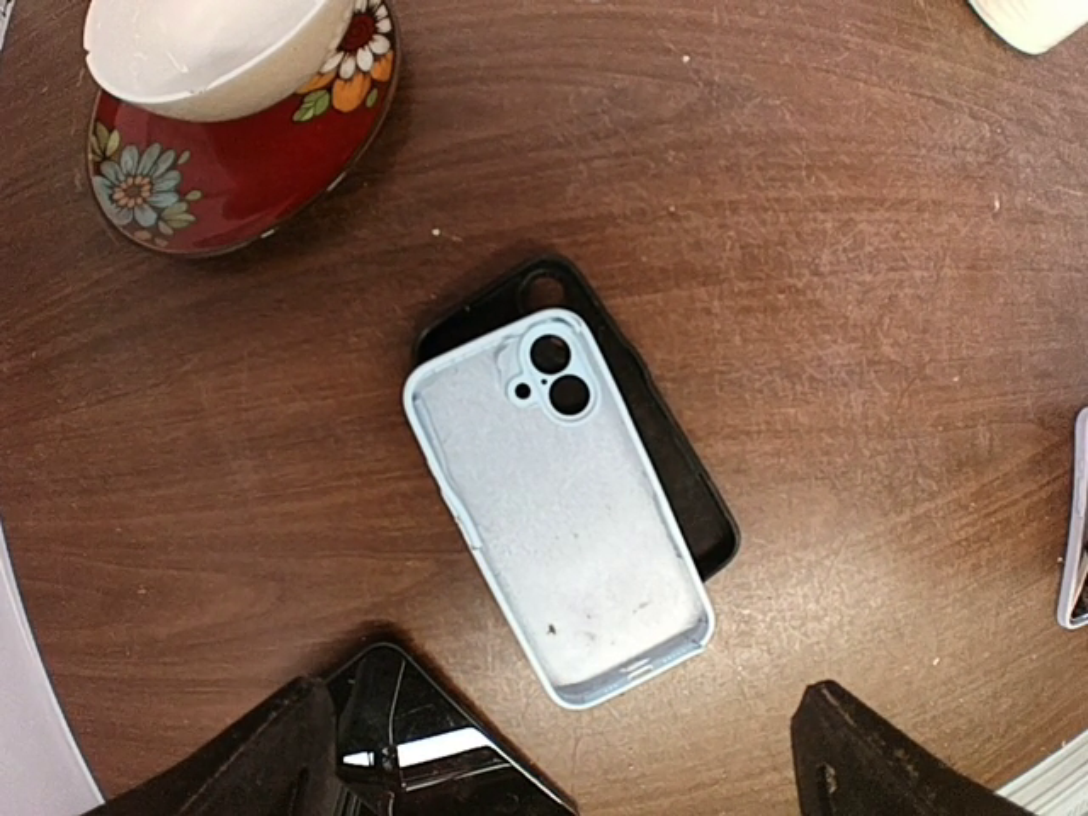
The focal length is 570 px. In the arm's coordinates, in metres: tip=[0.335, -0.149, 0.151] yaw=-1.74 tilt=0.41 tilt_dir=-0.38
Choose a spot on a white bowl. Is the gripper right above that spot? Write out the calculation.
White bowl: pixel (198, 60)
Where the gripper would land: (535, 554)
Error right in the image ≈ -0.154 m
Error up in the image ≈ 0.212 m
Image right, in the arm's axes = (cos(yaw), sin(yaw)) = (cos(-1.74), sin(-1.74)) = (-0.168, -0.986)
Image up, in the arm's axes = (-sin(yaw), cos(yaw)) = (0.986, -0.168)
Move = error right × image right + error up × image up = -0.154 × (-0.168, -0.986) + 0.212 × (0.986, -0.168) = (0.235, 0.116) m
Target = tip + move = (0.335, -0.149) + (0.235, 0.116) = (0.570, -0.033) m
Distance to move = √(0.235² + 0.116²) = 0.262 m
Lined up (within 0.02 m)? 0.262 ≥ 0.02, so no
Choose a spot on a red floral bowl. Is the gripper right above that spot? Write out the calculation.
Red floral bowl: pixel (187, 187)
Where the gripper would land: (535, 554)
Error right in the image ≈ -0.157 m
Error up in the image ≈ 0.156 m
Image right, in the arm's axes = (cos(yaw), sin(yaw)) = (cos(-1.74), sin(-1.74)) = (-0.168, -0.986)
Image up, in the arm's axes = (-sin(yaw), cos(yaw)) = (0.986, -0.168)
Move = error right × image right + error up × image up = -0.157 × (-0.168, -0.986) + 0.156 × (0.986, -0.168) = (0.180, 0.129) m
Target = tip + move = (0.335, -0.149) + (0.180, 0.129) = (0.515, -0.020) m
Distance to move = √(0.180² + 0.129²) = 0.221 m
Lined up (within 0.02 m)? 0.221 ≥ 0.02, so no
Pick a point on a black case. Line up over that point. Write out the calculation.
Black case: pixel (549, 281)
Where the gripper would land: (535, 554)
Error right in the image ≈ 0.006 m
Error up in the image ≈ 0.109 m
Image right, in the arm's axes = (cos(yaw), sin(yaw)) = (cos(-1.74), sin(-1.74)) = (-0.168, -0.986)
Image up, in the arm's axes = (-sin(yaw), cos(yaw)) = (0.986, -0.168)
Move = error right × image right + error up × image up = 0.006 × (-0.168, -0.986) + 0.109 × (0.986, -0.168) = (0.106, -0.024) m
Target = tip + move = (0.335, -0.149) + (0.106, -0.024) = (0.441, -0.173) m
Distance to move = √(0.106² + (-0.024)²) = 0.109 m
Already lined up (within 0.02 m)? 0.109 ≥ 0.02, so no
